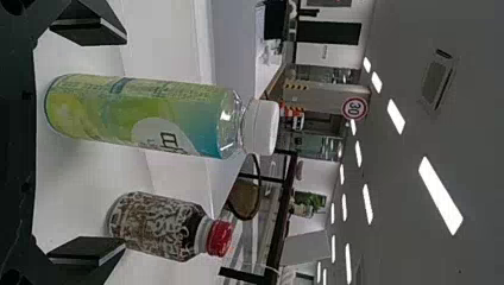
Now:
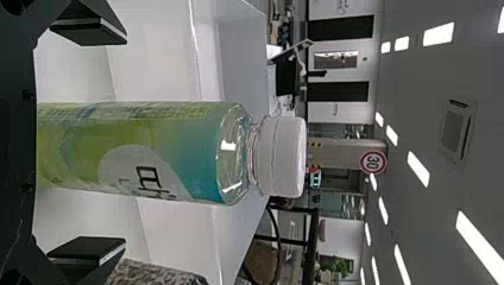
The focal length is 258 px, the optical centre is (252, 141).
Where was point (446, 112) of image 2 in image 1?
[430, 62]
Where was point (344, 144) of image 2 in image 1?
[329, 89]
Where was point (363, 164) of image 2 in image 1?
[344, 110]
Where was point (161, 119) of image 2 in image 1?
[176, 100]
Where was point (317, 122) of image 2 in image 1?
[305, 65]
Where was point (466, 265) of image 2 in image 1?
[420, 201]
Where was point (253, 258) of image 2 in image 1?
[237, 193]
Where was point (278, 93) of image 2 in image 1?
[266, 36]
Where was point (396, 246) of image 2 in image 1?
[365, 186]
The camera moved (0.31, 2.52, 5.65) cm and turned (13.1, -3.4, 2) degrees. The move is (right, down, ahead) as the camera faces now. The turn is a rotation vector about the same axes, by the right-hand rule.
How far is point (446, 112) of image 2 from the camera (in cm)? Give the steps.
Same point in image 1: (430, 62)
Lens distortion: small
Without the rotation = (430, 62) rotated by (-13.1, 3.4, -2) degrees = (443, 115)
Parallax in x = 443 − 446 = -3 px, too small to triangulate
Depth ≈ 385.6 cm
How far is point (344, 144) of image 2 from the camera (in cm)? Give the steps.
Same point in image 1: (329, 89)
Lens distortion: small
Without the rotation = (329, 89) rotated by (-13.1, 3.4, -2) degrees = (343, 145)
Parallax in x = 343 − 344 = -1 px, too small to triangulate
Depth ≈ 674.2 cm
